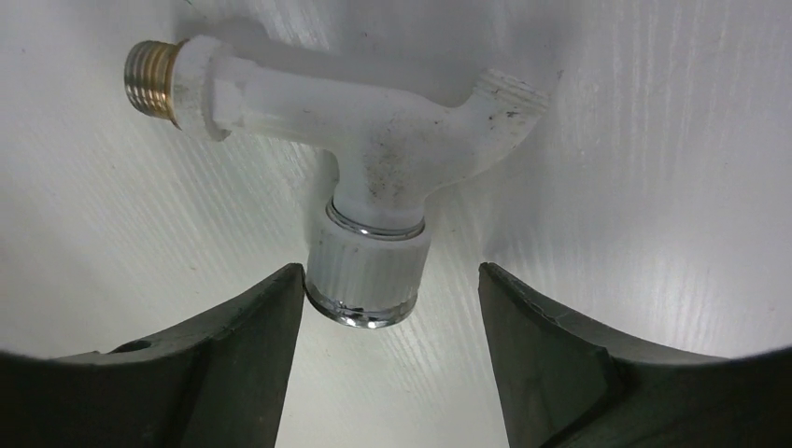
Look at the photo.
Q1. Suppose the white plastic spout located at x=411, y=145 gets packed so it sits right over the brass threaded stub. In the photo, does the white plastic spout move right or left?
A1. Left

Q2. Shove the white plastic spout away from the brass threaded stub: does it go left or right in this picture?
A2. Right

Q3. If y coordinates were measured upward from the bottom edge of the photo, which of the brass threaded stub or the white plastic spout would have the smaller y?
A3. The white plastic spout

